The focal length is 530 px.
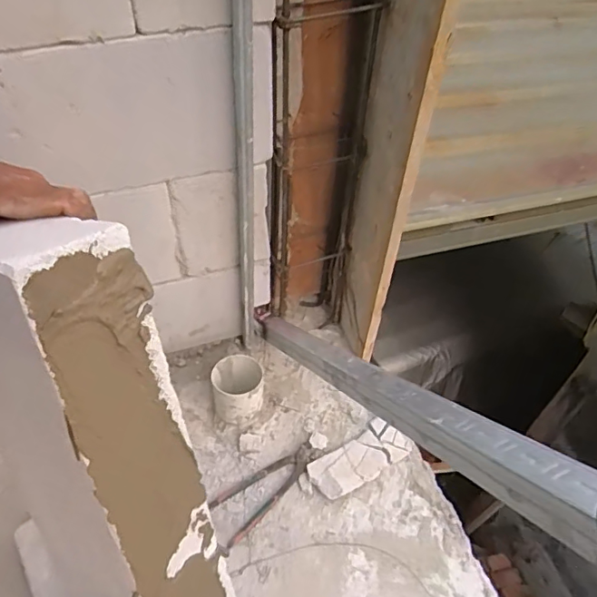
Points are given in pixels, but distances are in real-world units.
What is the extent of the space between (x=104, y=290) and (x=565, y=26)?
2.57 metres

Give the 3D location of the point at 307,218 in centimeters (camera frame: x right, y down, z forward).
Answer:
(1.6, -15.0, 99.3)

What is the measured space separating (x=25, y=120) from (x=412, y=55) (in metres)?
0.47

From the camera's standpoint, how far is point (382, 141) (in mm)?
754

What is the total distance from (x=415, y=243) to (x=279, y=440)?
1.977 feet

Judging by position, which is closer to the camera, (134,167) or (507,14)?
(134,167)

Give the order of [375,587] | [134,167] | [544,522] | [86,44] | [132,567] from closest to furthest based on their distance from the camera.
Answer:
[544,522], [132,567], [86,44], [134,167], [375,587]

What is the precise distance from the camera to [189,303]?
955 mm

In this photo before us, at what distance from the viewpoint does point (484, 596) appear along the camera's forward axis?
2.724ft

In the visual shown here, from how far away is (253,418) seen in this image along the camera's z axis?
0.99 meters

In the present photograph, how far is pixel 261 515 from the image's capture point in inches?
34.90

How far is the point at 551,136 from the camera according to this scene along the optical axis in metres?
1.56

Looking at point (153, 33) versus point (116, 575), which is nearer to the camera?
point (116, 575)

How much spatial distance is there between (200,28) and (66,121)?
0.20 metres

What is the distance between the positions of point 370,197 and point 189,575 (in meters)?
0.61

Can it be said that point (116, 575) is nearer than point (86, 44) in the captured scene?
Yes

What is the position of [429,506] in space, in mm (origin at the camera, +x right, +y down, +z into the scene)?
(224, 356, 911)

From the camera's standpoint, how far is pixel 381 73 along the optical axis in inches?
28.58

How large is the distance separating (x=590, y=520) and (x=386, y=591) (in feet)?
2.08

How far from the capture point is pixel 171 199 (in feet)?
2.58

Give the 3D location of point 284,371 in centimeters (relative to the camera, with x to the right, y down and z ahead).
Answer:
(-2.9, 14.9, 108.6)

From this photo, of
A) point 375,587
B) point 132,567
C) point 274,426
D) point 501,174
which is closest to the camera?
point 132,567

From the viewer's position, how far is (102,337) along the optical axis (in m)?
0.32
